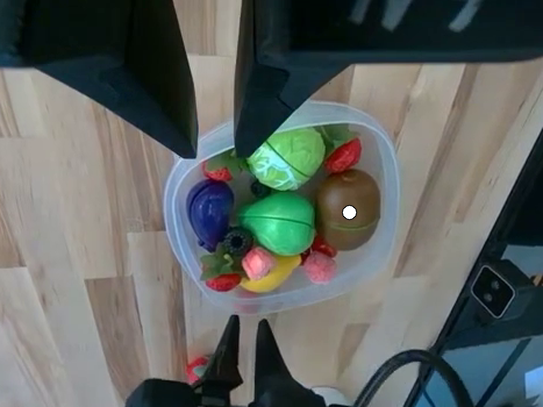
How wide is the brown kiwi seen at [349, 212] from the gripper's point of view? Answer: about 4.8 centimetres
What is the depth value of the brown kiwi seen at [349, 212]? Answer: about 28.5 centimetres
